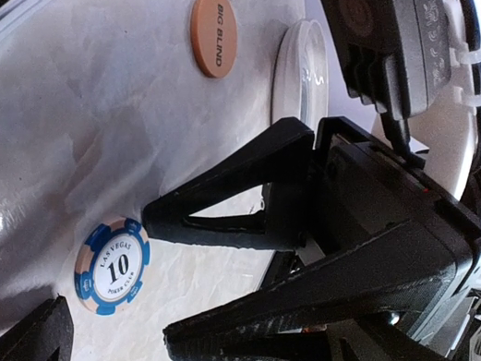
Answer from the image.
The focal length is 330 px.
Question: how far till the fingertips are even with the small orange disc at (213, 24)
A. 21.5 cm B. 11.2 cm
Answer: B

